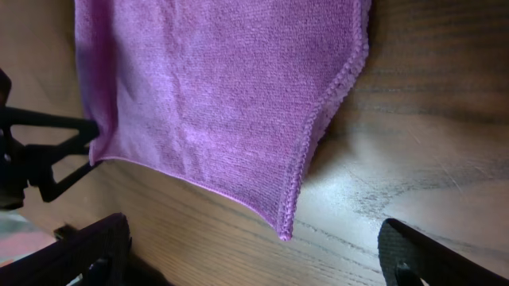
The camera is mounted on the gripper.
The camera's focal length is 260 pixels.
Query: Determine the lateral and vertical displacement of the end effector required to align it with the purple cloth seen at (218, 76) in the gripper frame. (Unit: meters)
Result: Left 0.026 m, up 0.036 m
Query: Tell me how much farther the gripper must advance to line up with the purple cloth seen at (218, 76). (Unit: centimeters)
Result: 12.0 cm
